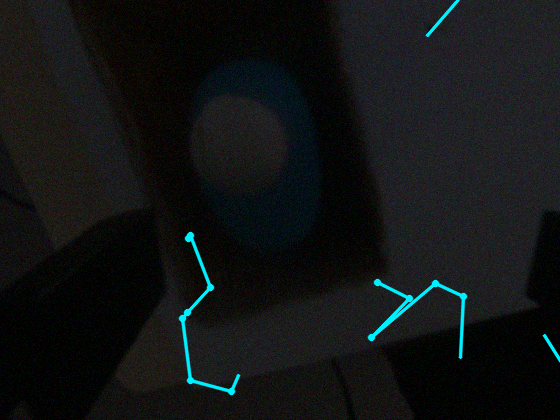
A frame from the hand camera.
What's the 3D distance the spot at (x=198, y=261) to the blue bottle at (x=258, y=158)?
0.085 m.
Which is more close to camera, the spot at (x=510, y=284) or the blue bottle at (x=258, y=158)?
The blue bottle at (x=258, y=158).
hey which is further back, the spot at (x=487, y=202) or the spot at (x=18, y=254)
The spot at (x=18, y=254).
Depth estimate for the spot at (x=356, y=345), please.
0.352 m.
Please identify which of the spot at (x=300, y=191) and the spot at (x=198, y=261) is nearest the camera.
The spot at (x=300, y=191).
